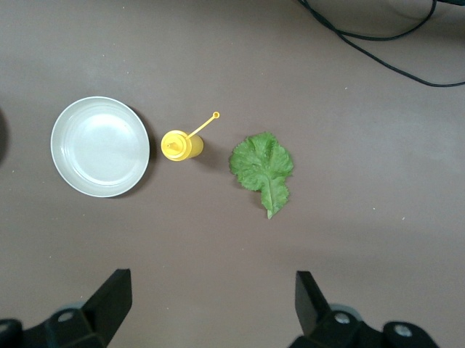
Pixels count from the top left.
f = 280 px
Prompt: aim check on the leaf seen at (260, 163), tolerance 3 centimetres
[A] No
[B] Yes
Response: [A] No

Prompt: how far do I still have to push forward to be even with the leaf seen at (260, 163)
[A] 22.0 centimetres
[B] 39.3 centimetres
Response: [B] 39.3 centimetres

